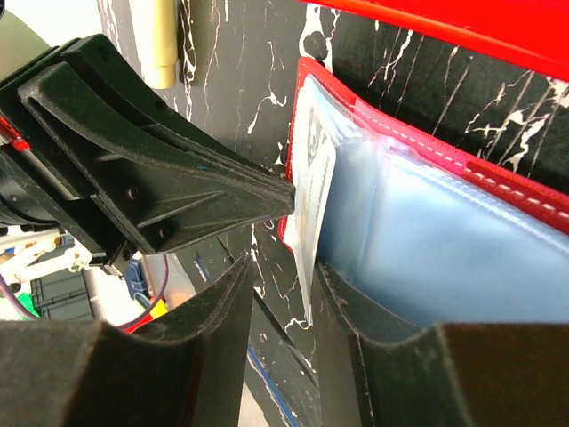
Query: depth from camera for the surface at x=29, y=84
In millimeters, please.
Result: 129 millimetres
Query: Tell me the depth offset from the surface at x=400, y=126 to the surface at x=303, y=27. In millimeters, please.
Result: 41 millimetres
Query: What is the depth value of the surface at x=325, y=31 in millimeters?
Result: 144 millimetres
